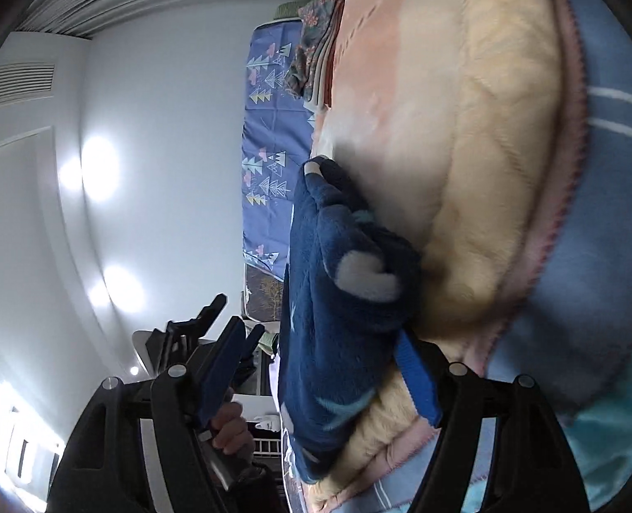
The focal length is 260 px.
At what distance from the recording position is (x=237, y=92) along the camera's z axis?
120.4 cm

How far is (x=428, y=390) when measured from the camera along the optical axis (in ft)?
0.226

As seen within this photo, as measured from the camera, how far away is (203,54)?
3.461 ft

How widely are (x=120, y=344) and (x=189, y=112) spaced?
2403mm

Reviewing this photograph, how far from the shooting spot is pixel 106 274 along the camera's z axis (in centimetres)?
173.8

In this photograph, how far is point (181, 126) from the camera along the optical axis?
4.174 ft

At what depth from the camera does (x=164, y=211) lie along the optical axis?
1.541 meters

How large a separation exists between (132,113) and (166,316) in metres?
1.761

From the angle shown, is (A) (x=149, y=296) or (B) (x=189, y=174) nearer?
(B) (x=189, y=174)

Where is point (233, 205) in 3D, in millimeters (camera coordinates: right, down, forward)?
(-532, -327, 1552)

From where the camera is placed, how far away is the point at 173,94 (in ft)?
3.805

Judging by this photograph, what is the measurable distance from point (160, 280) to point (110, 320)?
900 millimetres

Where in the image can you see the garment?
(342, 283)

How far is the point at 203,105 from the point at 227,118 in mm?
183

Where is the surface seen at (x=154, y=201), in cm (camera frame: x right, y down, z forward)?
(-112.7, -38.2, 149.3)

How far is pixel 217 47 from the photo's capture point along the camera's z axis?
1.046 meters

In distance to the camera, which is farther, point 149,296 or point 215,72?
point 149,296

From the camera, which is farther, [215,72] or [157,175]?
[157,175]
